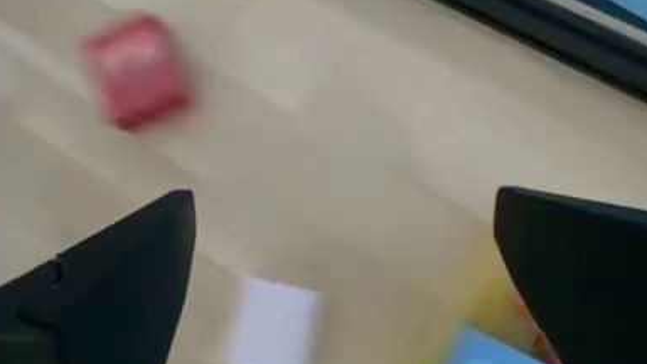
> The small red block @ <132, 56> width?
4.9 cm
